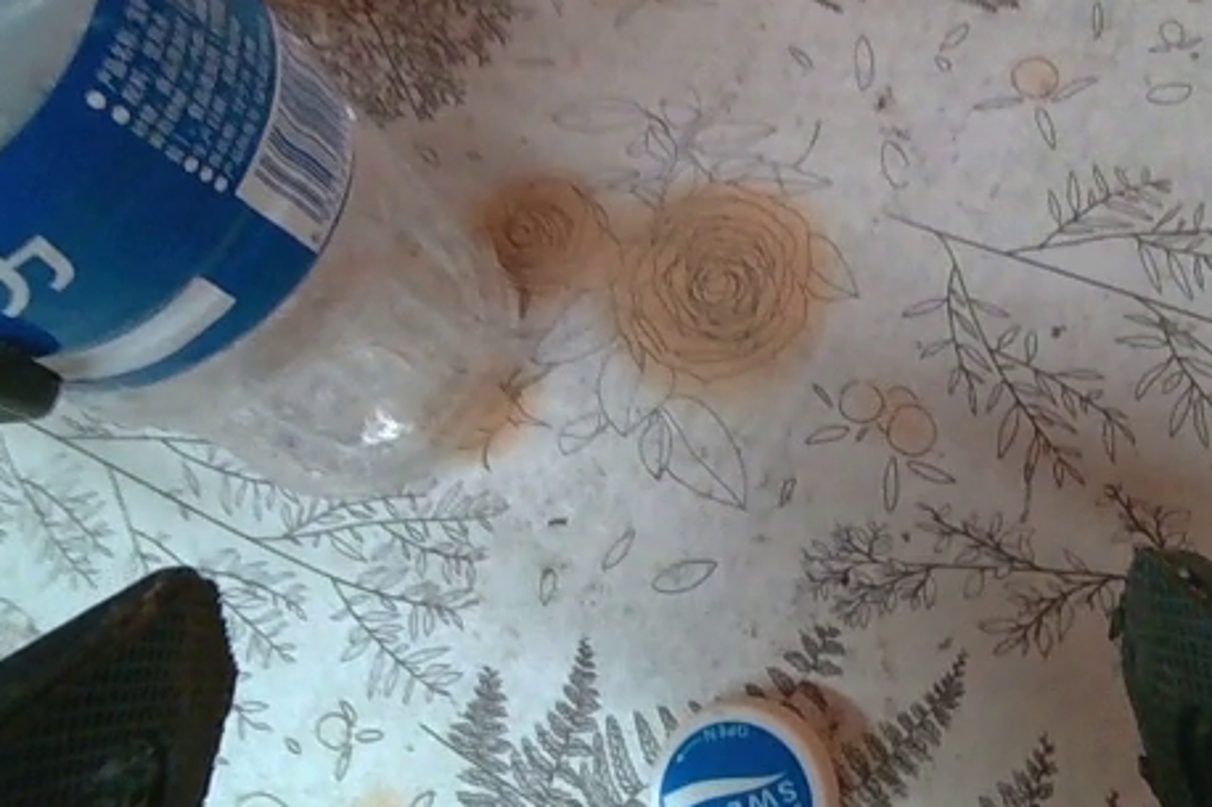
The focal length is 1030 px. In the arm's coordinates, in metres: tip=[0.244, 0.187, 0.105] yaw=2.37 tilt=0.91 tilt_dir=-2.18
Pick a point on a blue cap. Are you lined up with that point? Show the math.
Blue cap: pixel (747, 805)
Going straight down, the gripper lands at: (786, 662)
Error right in the picture ≈ -0.005 m
Error up in the picture ≈ -0.022 m
Picture right, in the arm's axes = (cos(yaw), sin(yaw)) = (cos(2.37), sin(2.37)) = (-0.717, 0.697)
Picture up, in the arm's axes = (-sin(yaw), cos(yaw)) = (-0.697, -0.717)
Move = error right × picture right + error up × picture up = -0.005 × (-0.717, 0.697) + (-0.022) × (-0.697, -0.717) = (0.019, 0.012) m
New position = tip + move = (0.244, 0.187) + (0.019, 0.012) = (0.263, 0.199) m
Distance to move = √(0.019² + 0.012²) = 0.022 m
Lined up (within 0.02 m)? 0.022 ≥ 0.02, so no
